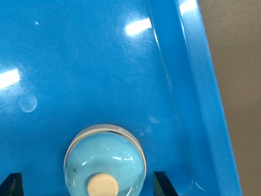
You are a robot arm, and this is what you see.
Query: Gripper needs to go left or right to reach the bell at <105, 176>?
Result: right
